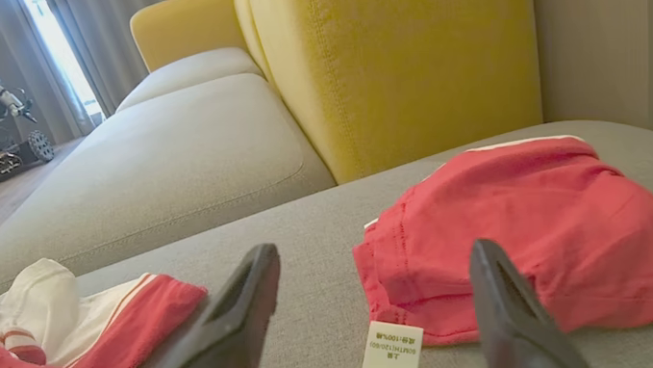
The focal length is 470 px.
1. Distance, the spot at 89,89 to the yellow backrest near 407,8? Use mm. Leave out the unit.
3588
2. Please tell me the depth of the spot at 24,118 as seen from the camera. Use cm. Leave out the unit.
318.0
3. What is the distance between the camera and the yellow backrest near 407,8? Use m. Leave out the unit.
0.573
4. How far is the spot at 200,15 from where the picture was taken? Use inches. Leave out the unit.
108.8
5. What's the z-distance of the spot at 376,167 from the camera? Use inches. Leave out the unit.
25.4
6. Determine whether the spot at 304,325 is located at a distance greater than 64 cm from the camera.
No.
